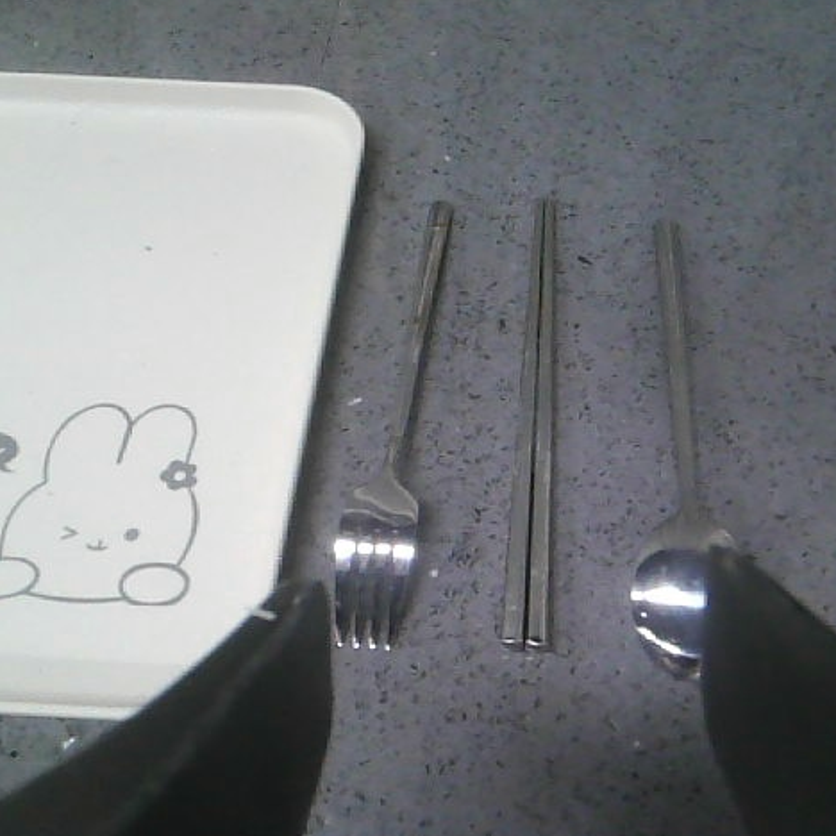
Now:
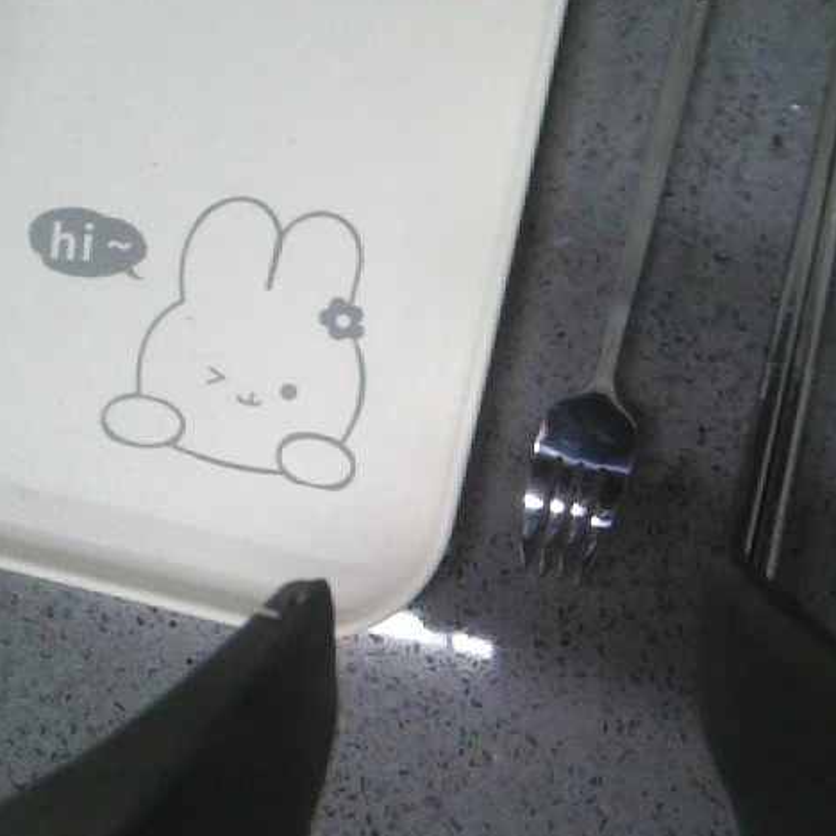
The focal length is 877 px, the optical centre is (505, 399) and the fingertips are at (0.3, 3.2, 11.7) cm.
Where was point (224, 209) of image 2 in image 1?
[85, 414]
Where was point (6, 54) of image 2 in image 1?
out of view
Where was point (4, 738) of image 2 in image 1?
out of view
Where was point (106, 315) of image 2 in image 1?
out of view
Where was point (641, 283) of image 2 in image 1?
[414, 413]
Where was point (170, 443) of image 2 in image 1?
[24, 591]
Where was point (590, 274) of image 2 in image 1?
[378, 419]
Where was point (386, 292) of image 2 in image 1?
[216, 450]
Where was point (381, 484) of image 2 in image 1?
[211, 594]
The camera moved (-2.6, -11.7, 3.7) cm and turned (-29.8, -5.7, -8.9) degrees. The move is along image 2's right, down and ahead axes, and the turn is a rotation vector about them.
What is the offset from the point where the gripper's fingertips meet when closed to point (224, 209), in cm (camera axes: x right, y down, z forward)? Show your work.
In image 1: (85, 414)
Lens distortion: small
Without the rotation = (85, 414) rotated by (29.8, 5.7, 8.9) degrees = (174, -143)
Disparity in y = -143 - 209 = -352 px
Pixels from centre = -143 - 399 = -542 px
Depth = (focal length * move down - pixels from centre * move ahead) / disparity = (877 * (-11.7) - (-542) * 3.7) / (-352) = (-10260.9 - (-2005.4)) / (-352) = -8255.5 / (-352) = 23.5 cm
Right of the camera = (x - centre x) * depth / focal length = (224 - 505) * 23.5 / 877 = -7.5 cm
Down from the camera = (y - centre y) * depth / focal length = (209 - 399) * 23.5 / 877 = -5.1 cm
From the fingertips = (right, down, depth) - fingertips = (-7.5, -5.1, 23.5) - (0.3, 3.2, 11.7) = (-7.8, -8.3, 11.8) cm
Is that point where the fingertips would close? no
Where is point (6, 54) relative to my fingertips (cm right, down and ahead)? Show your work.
In image 1: out of view, so can't triangulate
Estimated depth: about 24.3 cm
Right of the camera: about -13.7 cm
Down from the camera: about -9.4 cm
From the fingertips = (right, down, depth) - fingertips = (-13.7, -9.4, 24.3) - (0.3, 3.2, 11.7) = (-14.0, -12.6, 12.6) cm
Is that point where the fingertips would close? no
